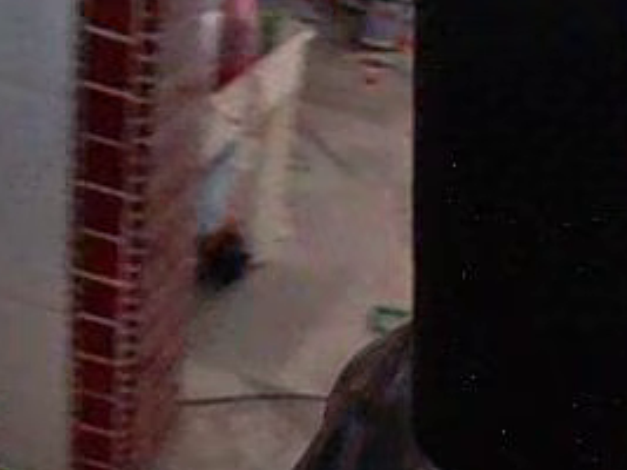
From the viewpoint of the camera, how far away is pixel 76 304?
0.968m

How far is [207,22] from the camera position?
0.933 m

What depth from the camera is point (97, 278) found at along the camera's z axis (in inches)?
37.05

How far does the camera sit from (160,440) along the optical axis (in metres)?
1.171

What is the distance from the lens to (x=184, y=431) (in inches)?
48.59

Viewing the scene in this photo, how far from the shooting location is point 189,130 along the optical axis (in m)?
0.966

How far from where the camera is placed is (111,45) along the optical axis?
83.9cm

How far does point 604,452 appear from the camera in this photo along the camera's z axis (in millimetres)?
55

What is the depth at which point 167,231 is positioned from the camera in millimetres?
993
